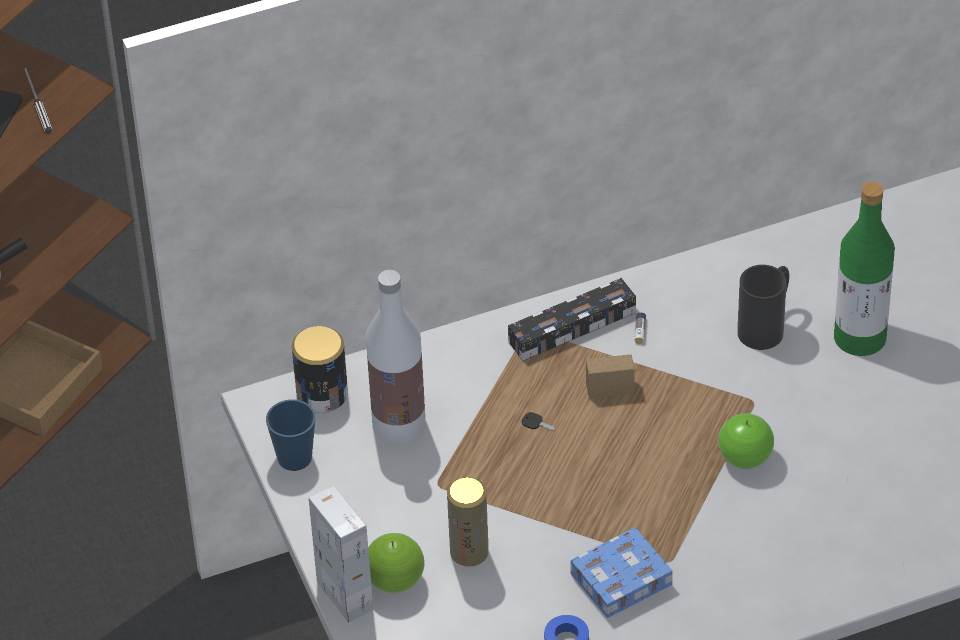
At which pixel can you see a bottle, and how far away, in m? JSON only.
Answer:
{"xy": [865, 279], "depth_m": 4.679}

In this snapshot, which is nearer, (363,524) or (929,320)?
(363,524)

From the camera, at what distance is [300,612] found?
17.790 ft

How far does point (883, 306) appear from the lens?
4734 millimetres

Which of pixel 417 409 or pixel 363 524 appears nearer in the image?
pixel 363 524

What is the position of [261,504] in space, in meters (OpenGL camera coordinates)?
(-0.354, -0.299, -5.400)

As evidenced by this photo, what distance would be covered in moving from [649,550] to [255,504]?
1.056m

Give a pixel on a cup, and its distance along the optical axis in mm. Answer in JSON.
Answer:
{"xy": [292, 433], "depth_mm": 4691}

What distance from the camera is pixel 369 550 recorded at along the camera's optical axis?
4495mm

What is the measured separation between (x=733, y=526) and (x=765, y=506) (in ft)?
0.189

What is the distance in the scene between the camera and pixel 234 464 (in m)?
5.306

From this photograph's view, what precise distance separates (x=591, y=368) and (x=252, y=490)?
2.813 ft

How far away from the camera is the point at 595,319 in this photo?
4825mm

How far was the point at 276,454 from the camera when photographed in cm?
466.8

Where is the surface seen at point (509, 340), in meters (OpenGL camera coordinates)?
(0.043, -0.030, -4.823)

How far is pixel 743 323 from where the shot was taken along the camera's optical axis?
4.788 metres

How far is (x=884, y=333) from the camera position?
4.786 metres

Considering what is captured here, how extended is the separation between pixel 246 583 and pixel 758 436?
118.2 cm

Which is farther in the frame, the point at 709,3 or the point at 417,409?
the point at 709,3
